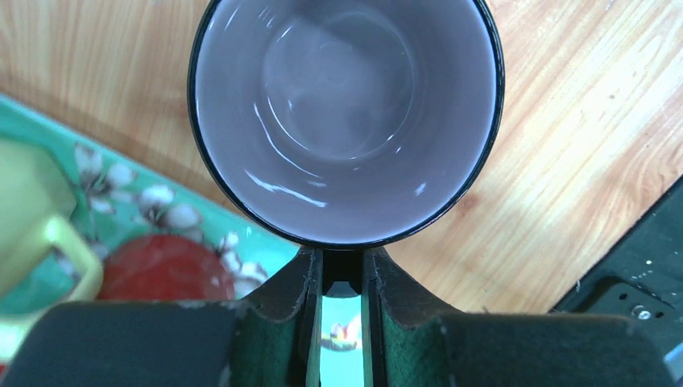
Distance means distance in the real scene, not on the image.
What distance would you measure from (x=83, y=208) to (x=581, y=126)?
297 millimetres

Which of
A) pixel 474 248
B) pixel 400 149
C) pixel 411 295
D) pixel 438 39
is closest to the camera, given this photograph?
pixel 411 295

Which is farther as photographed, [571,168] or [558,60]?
[571,168]

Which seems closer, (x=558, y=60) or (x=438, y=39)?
(x=438, y=39)

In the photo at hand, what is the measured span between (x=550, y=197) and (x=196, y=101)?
21.8 cm

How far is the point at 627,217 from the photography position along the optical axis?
234 mm

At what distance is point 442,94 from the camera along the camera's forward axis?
114 mm

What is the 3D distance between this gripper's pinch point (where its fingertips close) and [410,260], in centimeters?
10.2

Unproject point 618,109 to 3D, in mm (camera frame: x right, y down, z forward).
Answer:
(158, -51, 201)

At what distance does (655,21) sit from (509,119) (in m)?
0.086

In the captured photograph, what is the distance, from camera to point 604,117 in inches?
7.98

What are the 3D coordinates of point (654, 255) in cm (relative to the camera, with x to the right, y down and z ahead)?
(21.9, 4.2, 24.6)

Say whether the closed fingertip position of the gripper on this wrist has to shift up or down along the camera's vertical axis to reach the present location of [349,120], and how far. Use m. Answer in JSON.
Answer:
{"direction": "up", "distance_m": 0.046}

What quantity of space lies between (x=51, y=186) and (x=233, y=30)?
14.4 cm

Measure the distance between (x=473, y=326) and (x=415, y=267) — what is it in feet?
0.700

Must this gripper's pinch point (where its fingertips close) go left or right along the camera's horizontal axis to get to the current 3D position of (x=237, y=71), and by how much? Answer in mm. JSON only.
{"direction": "left", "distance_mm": 32}

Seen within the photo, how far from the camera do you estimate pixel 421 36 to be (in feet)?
0.366

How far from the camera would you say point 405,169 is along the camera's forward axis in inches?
4.80

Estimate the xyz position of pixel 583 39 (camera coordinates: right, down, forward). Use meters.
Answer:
(0.126, -0.084, 0.184)

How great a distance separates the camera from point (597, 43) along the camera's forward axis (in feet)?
0.607

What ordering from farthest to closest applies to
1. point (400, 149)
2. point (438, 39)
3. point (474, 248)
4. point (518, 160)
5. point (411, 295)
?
point (474, 248)
point (518, 160)
point (400, 149)
point (438, 39)
point (411, 295)

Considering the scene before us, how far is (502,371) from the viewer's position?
31mm

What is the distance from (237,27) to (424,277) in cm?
20.0

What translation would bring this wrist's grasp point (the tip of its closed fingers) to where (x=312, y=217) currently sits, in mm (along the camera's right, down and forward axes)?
(-10, -11, -34)

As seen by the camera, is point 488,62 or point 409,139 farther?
point 409,139

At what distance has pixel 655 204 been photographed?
23.2 centimetres

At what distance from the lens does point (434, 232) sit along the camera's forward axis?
229mm
